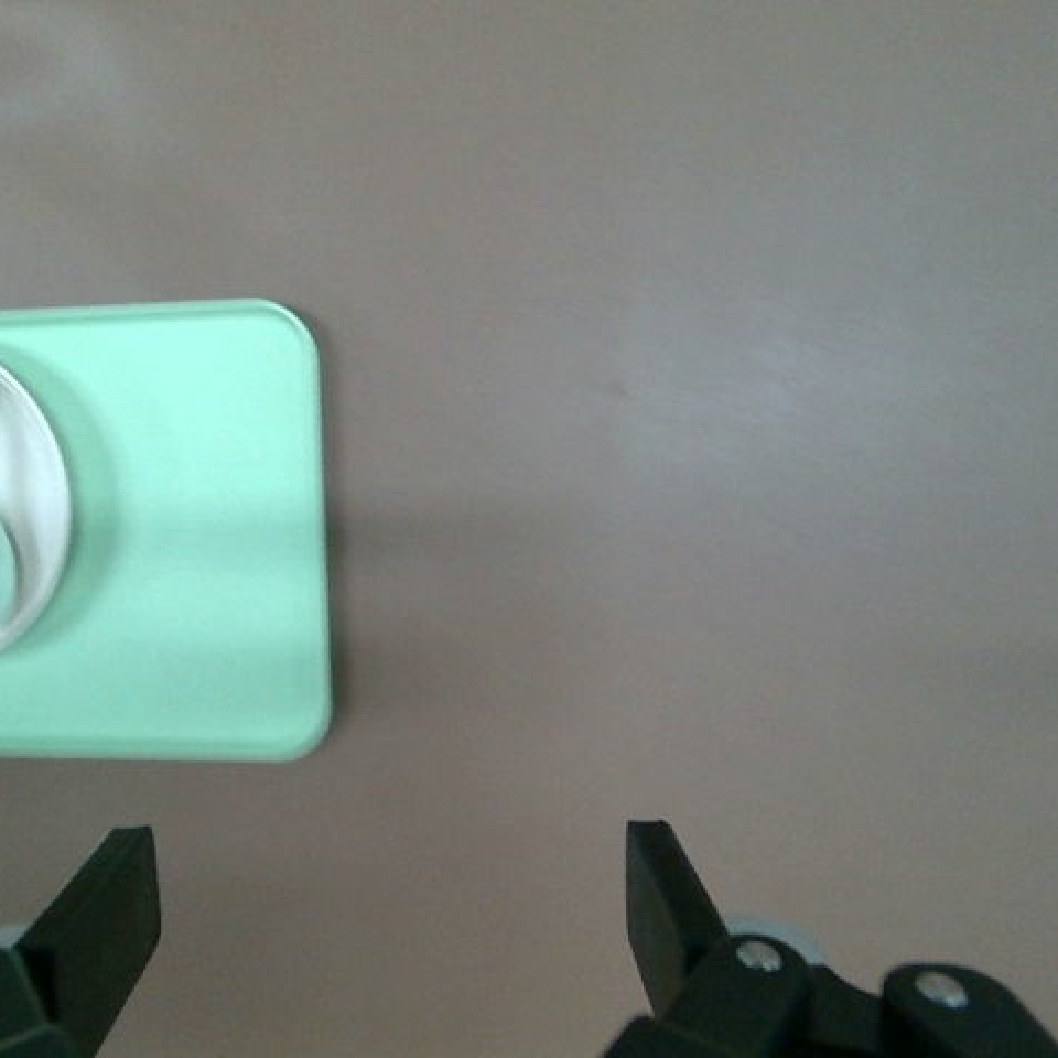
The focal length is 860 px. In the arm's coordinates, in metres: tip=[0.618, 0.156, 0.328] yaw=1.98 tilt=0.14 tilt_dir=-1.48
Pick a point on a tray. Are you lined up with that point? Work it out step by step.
Tray: at (181, 640)
Spot straight below the gripper: (501, 595)
Error right in the image ≈ -0.192 m
Error up in the image ≈ -0.027 m
Image right, in the arm's axes = (cos(yaw), sin(yaw)) = (cos(1.98), sin(1.98)) = (-0.398, 0.917)
Image up, in the arm's axes = (-sin(yaw), cos(yaw)) = (-0.917, -0.398)
Move = error right × image right + error up × image up = -0.192 × (-0.398, 0.917) + (-0.027) × (-0.917, -0.398) = (0.101, -0.165) m
Goal = tip + move = (0.618, 0.156) + (0.101, -0.165) = (0.719, -0.009) m
Distance to move = √(0.101² + (-0.165)²) = 0.193 m
Lined up (within 0.02 m)? 0.193 ≥ 0.02, so no
